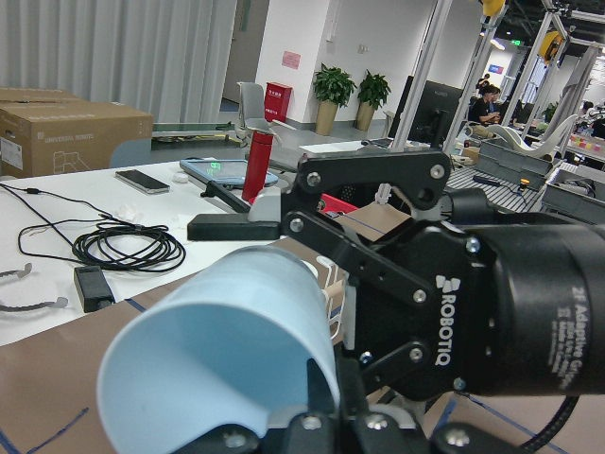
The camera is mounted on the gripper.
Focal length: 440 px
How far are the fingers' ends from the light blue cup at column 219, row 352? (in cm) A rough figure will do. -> 6 centimetres
